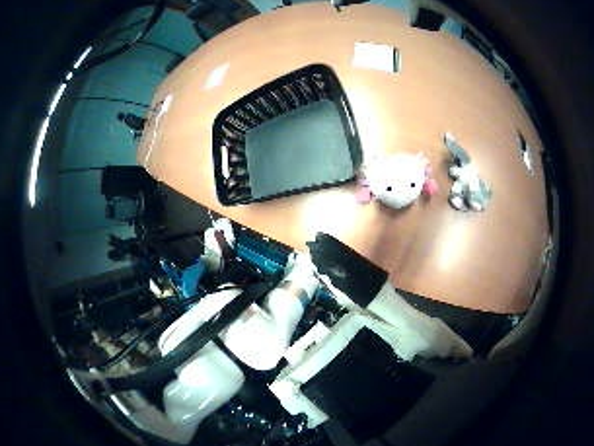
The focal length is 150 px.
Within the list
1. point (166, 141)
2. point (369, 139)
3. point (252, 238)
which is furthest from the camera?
point (166, 141)

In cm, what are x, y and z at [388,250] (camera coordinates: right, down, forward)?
(23.8, 7.1, 34.3)

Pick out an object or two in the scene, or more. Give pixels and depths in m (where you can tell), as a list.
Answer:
- small grey-and-white toy (464, 180)
- black basket (283, 139): 0.408 m
- wooden table (468, 256)

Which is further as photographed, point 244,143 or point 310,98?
point 244,143

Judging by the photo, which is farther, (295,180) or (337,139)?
(295,180)

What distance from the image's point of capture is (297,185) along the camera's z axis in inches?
16.30

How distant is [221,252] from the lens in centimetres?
116.6

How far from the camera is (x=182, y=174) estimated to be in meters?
0.66

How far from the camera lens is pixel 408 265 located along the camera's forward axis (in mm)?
326

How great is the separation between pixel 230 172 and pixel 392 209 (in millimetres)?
462

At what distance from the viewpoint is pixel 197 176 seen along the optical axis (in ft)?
1.95

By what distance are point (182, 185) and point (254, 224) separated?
22.18 inches

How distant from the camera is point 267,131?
423 millimetres

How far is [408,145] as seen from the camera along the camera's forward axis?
28.9cm

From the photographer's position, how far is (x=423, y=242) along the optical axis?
0.30 m

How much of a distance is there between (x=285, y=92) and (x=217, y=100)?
0.47 meters

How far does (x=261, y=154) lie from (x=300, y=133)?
0.14 m

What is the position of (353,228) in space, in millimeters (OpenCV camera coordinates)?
(149, 15, 373)
